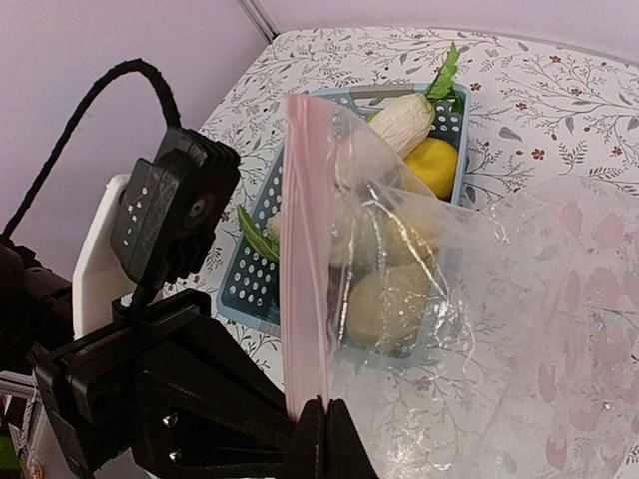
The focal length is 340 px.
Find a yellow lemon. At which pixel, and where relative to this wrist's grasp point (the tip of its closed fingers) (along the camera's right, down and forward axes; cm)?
(436, 165), offset (11.4, -12.5, 22.9)

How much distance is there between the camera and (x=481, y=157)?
0.366 m

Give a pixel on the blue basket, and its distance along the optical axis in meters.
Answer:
[255, 269], 0.371 meters

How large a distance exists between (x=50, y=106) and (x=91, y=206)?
215 millimetres

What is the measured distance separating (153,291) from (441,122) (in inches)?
12.73

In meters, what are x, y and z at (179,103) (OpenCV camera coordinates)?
(-0.306, -0.289, 0.652)

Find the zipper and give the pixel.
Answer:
[305, 249]

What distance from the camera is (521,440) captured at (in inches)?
9.06

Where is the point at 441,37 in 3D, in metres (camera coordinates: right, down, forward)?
(0.204, -0.339, 0.484)

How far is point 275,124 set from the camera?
55.3cm

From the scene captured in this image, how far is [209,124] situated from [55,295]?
1.915 ft

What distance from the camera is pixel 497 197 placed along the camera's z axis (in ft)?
1.109

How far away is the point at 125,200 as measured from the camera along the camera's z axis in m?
0.098

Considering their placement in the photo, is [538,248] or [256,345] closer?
[538,248]

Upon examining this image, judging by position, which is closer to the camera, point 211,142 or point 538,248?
point 211,142

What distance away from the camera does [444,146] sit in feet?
1.081

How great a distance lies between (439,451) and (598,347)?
178 mm

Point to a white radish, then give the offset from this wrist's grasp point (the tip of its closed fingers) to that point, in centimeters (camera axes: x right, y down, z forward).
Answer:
(404,120), offset (7.8, -16.3, 21.0)

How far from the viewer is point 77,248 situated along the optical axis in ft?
1.854

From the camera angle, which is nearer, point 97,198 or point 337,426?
point 337,426

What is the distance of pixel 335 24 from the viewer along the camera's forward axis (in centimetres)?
63.3
